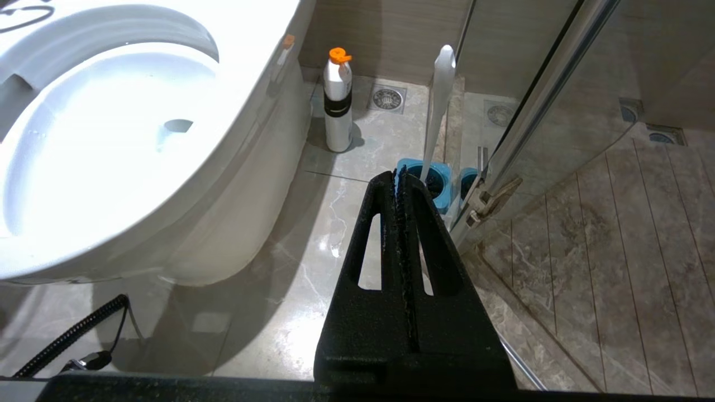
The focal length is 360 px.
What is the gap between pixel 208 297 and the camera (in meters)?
0.72

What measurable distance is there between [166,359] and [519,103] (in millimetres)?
725

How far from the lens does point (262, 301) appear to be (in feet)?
2.35

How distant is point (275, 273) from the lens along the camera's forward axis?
0.74m

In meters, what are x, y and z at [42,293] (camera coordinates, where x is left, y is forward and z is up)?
(0.641, 0.725, -0.190)

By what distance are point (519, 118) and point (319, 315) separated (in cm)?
51.4

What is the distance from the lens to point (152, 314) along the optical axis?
2.324 feet

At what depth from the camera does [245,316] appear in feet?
2.31

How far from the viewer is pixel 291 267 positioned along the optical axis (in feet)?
2.46

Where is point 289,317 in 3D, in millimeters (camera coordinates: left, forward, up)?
(132, 702, -228)

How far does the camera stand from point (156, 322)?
0.70 m

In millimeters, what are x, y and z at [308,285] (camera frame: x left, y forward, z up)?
(100, 733, -172)

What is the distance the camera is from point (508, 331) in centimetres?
64.0

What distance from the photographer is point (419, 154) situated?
2.986 feet
